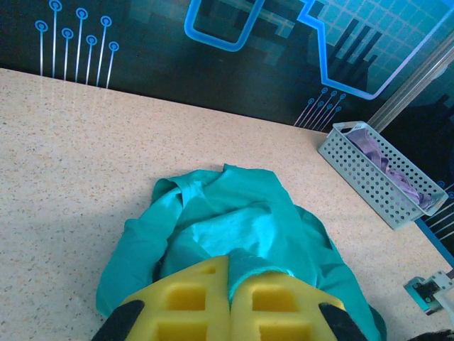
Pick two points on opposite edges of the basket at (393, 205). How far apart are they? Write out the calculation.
Physical size: about 28.0 cm
Opposite edges: (333, 124), (423, 214)
Size in the image = sqrt((423 - 333)^2 + (214 - 124)^2) = 127 px
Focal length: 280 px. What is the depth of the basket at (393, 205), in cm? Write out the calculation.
Distance from the camera = focal length * physical size / size in the image = 280 * 28.0 / 127 = 61.7 cm
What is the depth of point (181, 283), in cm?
7.2
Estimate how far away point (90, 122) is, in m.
0.460
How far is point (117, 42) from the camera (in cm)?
49.2
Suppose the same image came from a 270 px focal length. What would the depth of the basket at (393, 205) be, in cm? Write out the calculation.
Distance from the camera = focal length * physical size / size in the image = 270 * 28.0 / 127 = 59.5 cm
